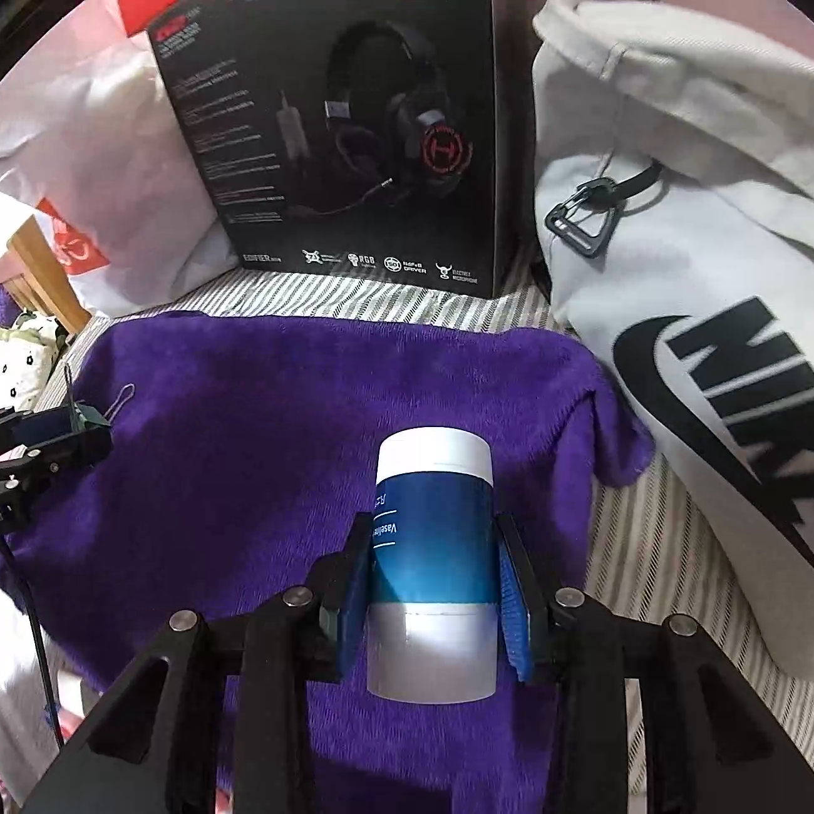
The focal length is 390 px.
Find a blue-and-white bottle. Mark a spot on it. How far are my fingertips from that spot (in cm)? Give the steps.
Where the fingertips would meet: at (437, 532), depth ≈ 12.9 cm
Blue-and-white bottle: at (434, 564), depth ≈ 8.5 cm
Forward = object depth − fingertip depth = 8.5 − 12.9 = -4.4 cm
Right of the fingertips ≈ -0.1 cm
Down from the fingertips ≈ -0.5 cm
Total distance = √(forward² + right² + down²) = √((-4.4)² + (-0.1)² + (-0.5)²) = 4.4 cm
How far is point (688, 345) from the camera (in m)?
0.114
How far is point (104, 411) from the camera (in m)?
0.205
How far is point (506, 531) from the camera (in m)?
0.097
